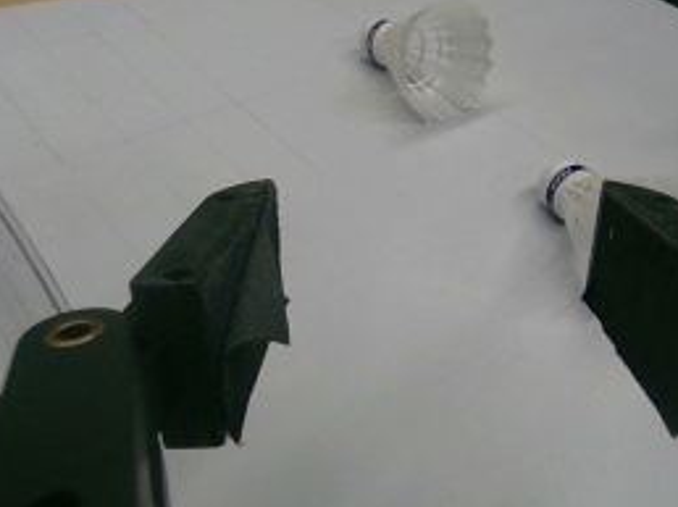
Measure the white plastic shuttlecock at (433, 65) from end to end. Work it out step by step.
Actual size ≈ 5.8 cm
Endpoints: (418, 12), (448, 118)
Size in pixels = √((448 − 418)² + (118 − 12)²) = 110 px
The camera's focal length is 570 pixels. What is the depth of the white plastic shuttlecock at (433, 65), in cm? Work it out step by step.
Distance = focal length × actual size / size in pixels = 570 × 5.8 / 110 = 30.1 cm
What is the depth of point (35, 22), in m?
0.33
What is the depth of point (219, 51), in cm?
33.5
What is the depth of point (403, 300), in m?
0.23
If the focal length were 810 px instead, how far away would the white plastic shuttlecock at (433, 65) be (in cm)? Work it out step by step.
Distance = focal length × actual size / size in pixels = 810 × 5.8 / 110 = 42.7 cm
